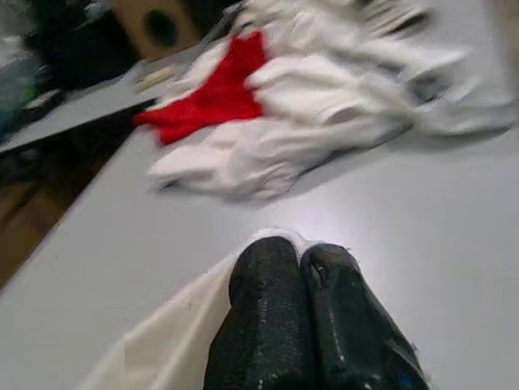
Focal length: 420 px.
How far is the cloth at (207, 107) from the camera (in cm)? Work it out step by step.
Physical size ≈ 24.4 cm
Edge pixels: (164, 143), (265, 60)
Apparent size = √((265 − 164)² + (143 − 60)²) = 131 px
Distance = focal length × physical size ÷ apparent size = 420 × 24.4 ÷ 131 = 78.2 cm
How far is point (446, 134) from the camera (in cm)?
46.6
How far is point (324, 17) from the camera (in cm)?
70.8
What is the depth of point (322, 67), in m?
0.584
